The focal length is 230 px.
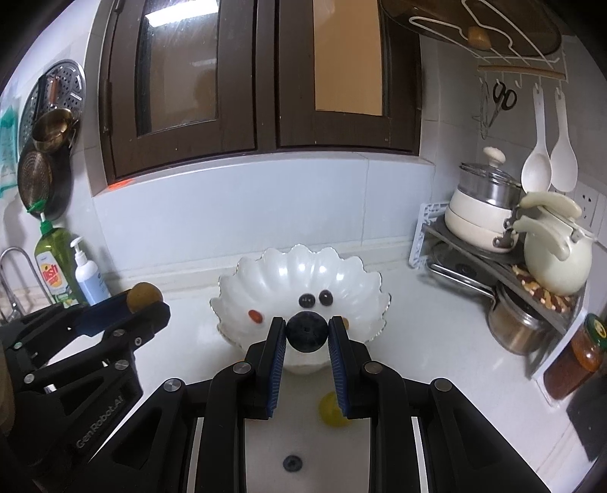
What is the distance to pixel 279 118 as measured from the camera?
1.366 ft

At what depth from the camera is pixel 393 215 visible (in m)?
0.518

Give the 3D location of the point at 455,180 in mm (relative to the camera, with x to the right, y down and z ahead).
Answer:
(391, -211, 502)

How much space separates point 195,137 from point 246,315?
369 millimetres

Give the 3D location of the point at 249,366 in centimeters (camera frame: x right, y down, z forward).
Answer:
(-2.1, 3.9, 7.8)

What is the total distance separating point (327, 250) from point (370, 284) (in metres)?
0.121

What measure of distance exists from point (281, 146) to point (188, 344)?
424mm

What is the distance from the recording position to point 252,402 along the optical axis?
0.066m

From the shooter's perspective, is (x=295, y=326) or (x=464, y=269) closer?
(x=295, y=326)

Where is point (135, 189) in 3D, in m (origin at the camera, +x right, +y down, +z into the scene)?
(-0.335, -0.139, 0.352)

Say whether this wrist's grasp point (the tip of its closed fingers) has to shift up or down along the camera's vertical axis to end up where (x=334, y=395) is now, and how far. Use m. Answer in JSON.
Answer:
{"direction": "down", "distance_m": 0.123}

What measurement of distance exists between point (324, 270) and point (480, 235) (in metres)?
0.314

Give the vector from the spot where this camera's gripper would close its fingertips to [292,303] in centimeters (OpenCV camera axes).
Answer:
(-2.8, 4.3, 30.3)

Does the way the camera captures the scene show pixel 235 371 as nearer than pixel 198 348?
Yes

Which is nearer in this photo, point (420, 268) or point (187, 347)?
point (187, 347)

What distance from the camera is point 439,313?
404 mm

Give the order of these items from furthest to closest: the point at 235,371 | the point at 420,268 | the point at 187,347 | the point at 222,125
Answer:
the point at 420,268 → the point at 222,125 → the point at 187,347 → the point at 235,371

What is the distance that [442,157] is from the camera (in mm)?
462

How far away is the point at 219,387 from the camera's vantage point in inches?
2.58

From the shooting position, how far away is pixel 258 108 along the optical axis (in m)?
0.393

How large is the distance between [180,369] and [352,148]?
1.814ft

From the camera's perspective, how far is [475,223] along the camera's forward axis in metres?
0.342

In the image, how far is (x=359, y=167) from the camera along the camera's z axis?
44.0cm

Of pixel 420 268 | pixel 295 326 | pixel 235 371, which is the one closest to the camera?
pixel 235 371

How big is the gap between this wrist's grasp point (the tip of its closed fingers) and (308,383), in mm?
217

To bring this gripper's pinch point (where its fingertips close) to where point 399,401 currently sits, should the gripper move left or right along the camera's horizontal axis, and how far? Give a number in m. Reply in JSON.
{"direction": "right", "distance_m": 0.027}

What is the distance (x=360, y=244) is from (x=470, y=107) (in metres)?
0.478
